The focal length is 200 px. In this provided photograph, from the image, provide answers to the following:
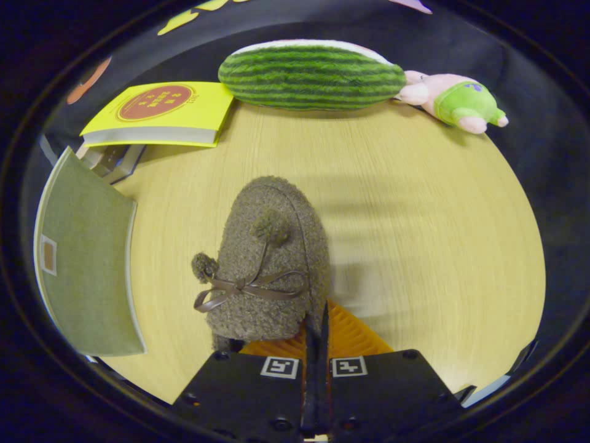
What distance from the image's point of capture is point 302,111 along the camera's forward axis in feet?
0.88

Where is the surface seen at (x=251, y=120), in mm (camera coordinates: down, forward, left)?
(-182, 269, 73)

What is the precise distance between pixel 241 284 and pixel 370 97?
293 mm

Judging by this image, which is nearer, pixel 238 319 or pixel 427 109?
pixel 238 319

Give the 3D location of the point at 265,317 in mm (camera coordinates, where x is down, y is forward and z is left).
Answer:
(59, 94, 17)

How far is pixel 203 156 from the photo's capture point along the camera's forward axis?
24.8cm

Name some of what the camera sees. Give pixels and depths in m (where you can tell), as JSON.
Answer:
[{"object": "pink plush toy", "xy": [454, 101], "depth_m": 0.146}, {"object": "fuzzy brown shoe", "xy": [273, 264], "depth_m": 0.113}, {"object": "wooden table", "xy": [439, 246], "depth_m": 0.173}, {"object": "yellow book", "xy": [162, 114]}, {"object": "watermelon plush", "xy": [310, 75]}, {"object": "grey-green storage box", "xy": [88, 271]}]

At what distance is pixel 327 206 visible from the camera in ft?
0.65

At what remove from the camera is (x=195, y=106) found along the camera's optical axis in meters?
0.23

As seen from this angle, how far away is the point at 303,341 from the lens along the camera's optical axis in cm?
8.9

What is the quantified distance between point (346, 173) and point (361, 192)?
0.105ft

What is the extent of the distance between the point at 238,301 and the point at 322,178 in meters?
0.17

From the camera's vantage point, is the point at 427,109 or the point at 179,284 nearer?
the point at 179,284

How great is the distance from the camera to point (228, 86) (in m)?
0.24

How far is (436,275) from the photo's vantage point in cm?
16.1

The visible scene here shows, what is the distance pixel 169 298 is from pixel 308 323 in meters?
0.17

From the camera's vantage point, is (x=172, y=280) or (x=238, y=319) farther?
(x=172, y=280)

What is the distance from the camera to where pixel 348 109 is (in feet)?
0.82
